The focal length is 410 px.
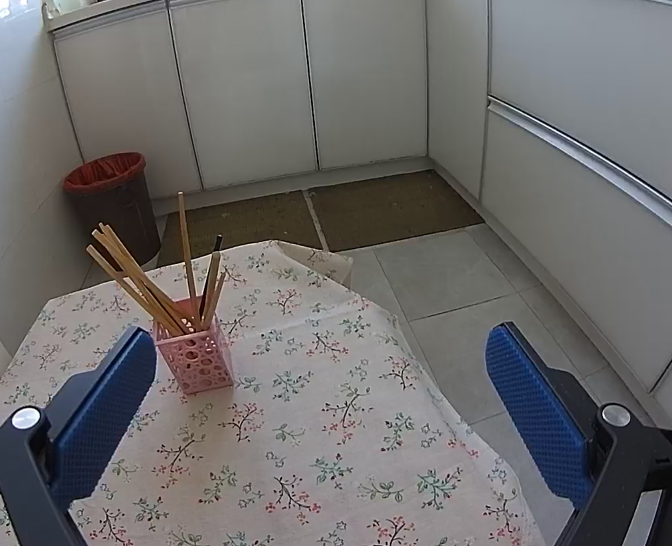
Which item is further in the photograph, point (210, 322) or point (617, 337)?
point (617, 337)

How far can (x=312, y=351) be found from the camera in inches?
21.41

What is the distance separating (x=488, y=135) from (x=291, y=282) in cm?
69.4

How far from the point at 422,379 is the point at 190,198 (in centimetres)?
113.2

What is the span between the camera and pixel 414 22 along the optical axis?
112.8cm

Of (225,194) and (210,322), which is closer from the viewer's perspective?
(210,322)

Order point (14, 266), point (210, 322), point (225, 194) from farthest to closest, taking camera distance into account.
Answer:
point (225, 194) → point (14, 266) → point (210, 322)

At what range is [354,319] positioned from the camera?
58.7 centimetres

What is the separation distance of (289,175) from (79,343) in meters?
0.978

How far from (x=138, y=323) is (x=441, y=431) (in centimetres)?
46.5

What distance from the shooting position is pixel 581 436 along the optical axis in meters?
0.069

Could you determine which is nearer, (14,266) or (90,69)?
(14,266)

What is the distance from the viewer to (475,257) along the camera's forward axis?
1.093 meters

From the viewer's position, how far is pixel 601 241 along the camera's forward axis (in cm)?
67.2

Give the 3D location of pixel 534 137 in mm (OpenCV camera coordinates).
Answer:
(444, -286, 803)

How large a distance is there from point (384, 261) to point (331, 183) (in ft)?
1.552

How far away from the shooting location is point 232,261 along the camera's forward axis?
0.692 metres

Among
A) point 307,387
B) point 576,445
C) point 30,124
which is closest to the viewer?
point 576,445

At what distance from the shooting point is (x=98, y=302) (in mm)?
632

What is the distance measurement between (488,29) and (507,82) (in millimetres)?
150

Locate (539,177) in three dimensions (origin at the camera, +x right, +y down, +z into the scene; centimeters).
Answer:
(45.8, -20.1, 83.0)

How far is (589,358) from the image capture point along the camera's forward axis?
0.773 meters

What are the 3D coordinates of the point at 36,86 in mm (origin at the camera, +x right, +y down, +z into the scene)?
(-850, -495, 849)
